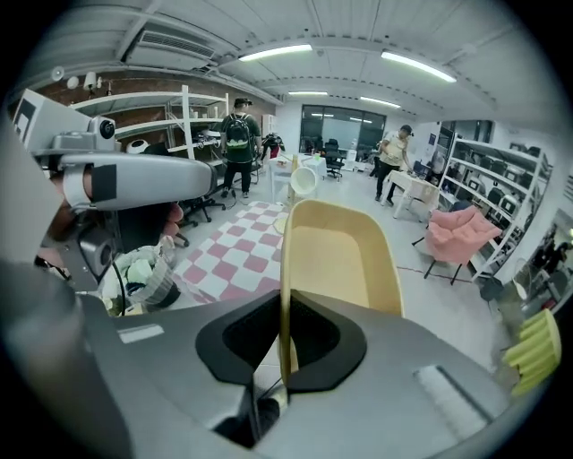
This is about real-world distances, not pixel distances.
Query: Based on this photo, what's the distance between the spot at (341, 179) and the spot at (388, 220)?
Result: Best guess: 222.0 cm.
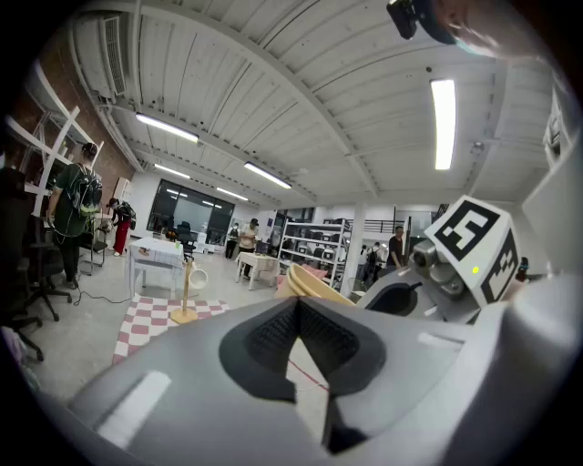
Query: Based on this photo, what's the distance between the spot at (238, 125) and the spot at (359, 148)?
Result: Best guess: 200.6 cm.
